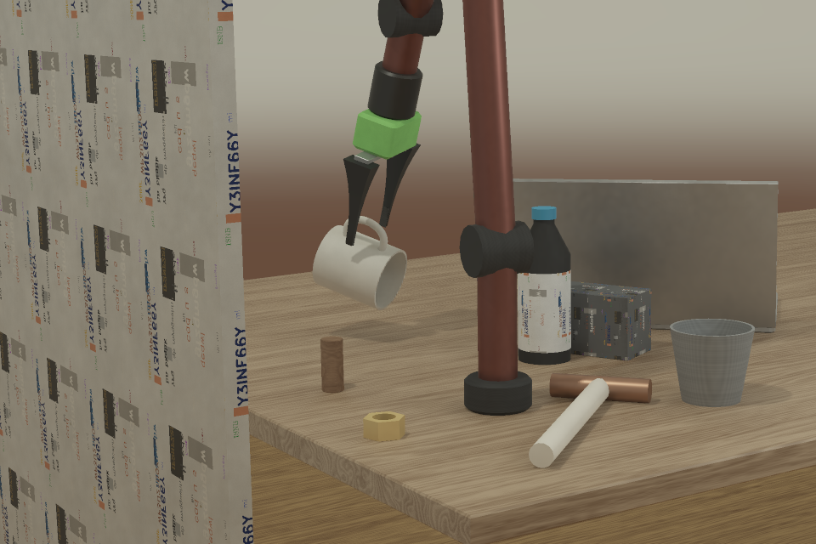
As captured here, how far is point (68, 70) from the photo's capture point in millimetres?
1463

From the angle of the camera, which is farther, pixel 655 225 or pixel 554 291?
pixel 655 225

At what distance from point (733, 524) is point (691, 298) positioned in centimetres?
214.6

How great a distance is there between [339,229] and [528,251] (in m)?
0.429

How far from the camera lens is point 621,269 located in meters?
2.096

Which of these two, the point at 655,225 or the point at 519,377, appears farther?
the point at 655,225

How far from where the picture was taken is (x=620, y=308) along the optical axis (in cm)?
195.0

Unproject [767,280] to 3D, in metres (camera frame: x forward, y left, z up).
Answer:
(2.058, -0.461, -0.010)

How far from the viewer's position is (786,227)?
2963 mm

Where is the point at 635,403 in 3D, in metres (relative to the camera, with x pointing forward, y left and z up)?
(1.763, -0.250, -0.144)

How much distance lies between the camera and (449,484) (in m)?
1.491

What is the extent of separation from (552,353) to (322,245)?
33.6 centimetres

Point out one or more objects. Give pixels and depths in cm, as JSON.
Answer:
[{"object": "bottle", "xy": [545, 295], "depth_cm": 193.0}, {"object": "cylinder", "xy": [331, 364], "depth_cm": 182.7}]

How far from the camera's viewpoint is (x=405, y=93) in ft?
6.407

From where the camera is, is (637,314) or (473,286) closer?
(637,314)

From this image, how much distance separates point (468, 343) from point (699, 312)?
0.309m

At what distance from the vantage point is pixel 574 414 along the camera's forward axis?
1.633 meters

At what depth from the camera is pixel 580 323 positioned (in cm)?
198.4
